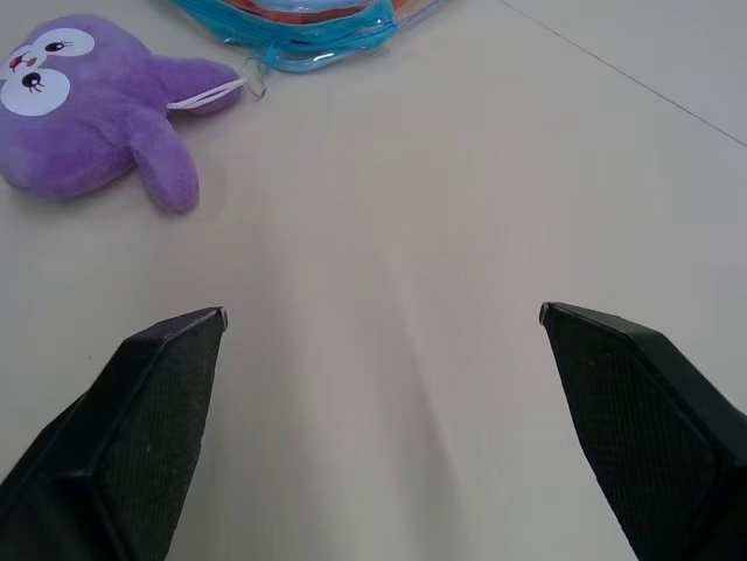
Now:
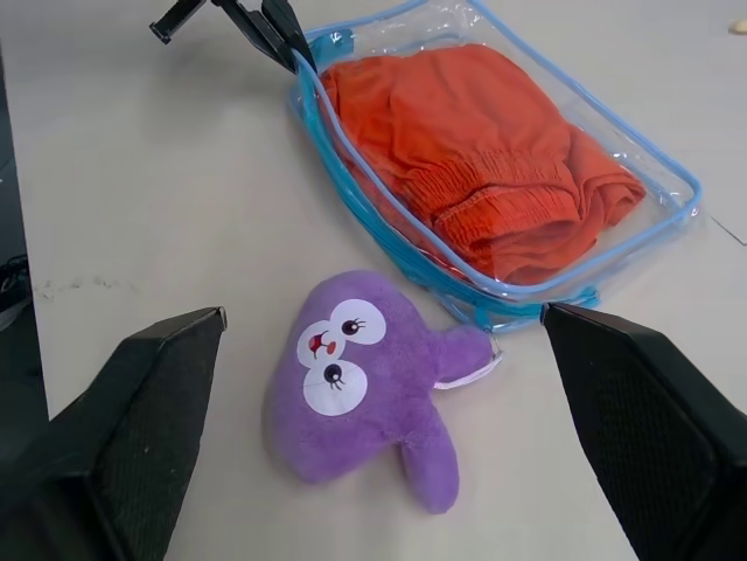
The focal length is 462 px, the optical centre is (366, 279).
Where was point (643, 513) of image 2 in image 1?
on the gripper
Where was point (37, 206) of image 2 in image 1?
out of view
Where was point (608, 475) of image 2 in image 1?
on the gripper
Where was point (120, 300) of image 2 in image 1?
out of view
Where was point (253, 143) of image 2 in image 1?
out of view
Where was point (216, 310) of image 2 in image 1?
on the gripper
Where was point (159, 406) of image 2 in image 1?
on the gripper
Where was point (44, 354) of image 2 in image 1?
out of view
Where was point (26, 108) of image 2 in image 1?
out of view
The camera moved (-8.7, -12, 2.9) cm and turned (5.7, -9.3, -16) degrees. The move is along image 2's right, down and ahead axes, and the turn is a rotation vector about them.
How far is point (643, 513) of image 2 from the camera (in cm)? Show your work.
In image 1: it moves with the camera, so can't triangulate
Depth ≈ 6.8 cm
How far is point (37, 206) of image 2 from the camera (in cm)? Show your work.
In image 1: out of view, so can't triangulate
Depth ≈ 29.0 cm
